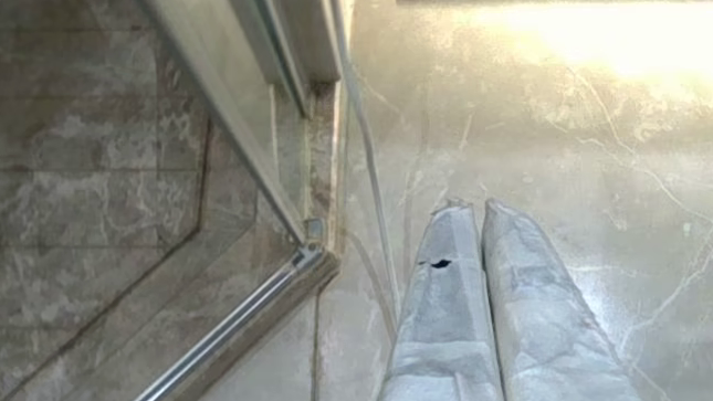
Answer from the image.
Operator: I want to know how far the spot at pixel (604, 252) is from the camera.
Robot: Along the camera's viewing axis, the spot at pixel (604, 252) is 0.653 metres out.
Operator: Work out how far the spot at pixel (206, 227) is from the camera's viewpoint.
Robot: The distance between the lens and the spot at pixel (206, 227) is 0.664 metres.
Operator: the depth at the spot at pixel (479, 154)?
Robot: The picture puts the spot at pixel (479, 154) at a depth of 0.694 metres.
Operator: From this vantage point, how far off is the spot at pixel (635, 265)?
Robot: The spot at pixel (635, 265) sits 0.647 metres from the camera.
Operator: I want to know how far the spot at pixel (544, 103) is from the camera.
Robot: The spot at pixel (544, 103) has a depth from the camera of 0.708 metres.
